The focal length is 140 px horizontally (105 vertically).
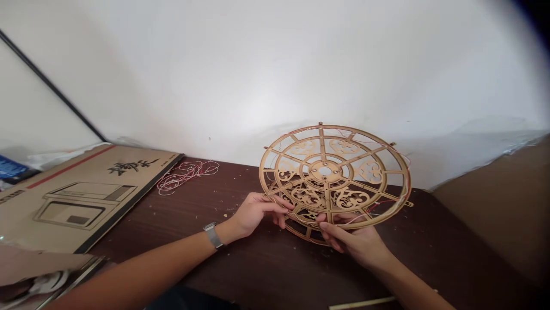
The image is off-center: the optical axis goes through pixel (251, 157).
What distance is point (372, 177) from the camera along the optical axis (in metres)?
0.25

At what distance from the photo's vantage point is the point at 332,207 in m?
0.25

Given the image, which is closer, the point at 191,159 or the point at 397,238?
the point at 397,238

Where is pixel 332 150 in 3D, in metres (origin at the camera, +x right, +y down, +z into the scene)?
(0.164, -0.018, 0.280)

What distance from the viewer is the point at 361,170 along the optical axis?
0.26m

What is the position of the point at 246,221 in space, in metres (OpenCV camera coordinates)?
(-0.009, 0.155, 0.251)

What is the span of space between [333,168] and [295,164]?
0.07 metres

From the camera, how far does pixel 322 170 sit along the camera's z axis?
0.903 ft

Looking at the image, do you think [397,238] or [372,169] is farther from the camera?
[397,238]

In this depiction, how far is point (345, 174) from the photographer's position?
0.26 m

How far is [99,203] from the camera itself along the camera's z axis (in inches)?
14.19

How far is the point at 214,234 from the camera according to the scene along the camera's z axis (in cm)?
25.3

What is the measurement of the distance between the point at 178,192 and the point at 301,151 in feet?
1.24

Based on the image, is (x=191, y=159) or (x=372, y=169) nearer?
(x=372, y=169)

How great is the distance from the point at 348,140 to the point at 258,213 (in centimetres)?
25.8

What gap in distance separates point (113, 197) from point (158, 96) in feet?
1.33

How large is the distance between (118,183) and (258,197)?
1.424 feet

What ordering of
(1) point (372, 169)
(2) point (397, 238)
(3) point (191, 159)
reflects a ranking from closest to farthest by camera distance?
(1) point (372, 169), (2) point (397, 238), (3) point (191, 159)

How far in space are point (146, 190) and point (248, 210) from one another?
0.34 meters

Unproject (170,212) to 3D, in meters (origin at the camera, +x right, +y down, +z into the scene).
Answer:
(-0.206, 0.188, 0.355)

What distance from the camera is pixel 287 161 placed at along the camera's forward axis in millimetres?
295

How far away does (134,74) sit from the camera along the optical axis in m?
0.40

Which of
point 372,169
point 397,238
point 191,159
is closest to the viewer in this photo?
point 372,169
